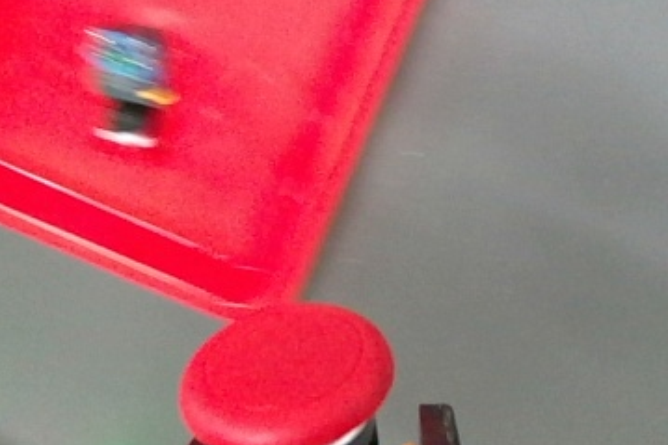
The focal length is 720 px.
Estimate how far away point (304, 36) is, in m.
0.404
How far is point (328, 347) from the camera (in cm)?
12.9
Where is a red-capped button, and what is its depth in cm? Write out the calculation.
Location: (294, 373)
Endpoints: (183, 379), (391, 379)
Apparent size = 391 - 183 = 208 px
True size ~ 3.6 cm
Depth = focal length * true size / apparent size = 720 * 3.6 / 208 = 12.5 cm
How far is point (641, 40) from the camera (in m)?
0.381
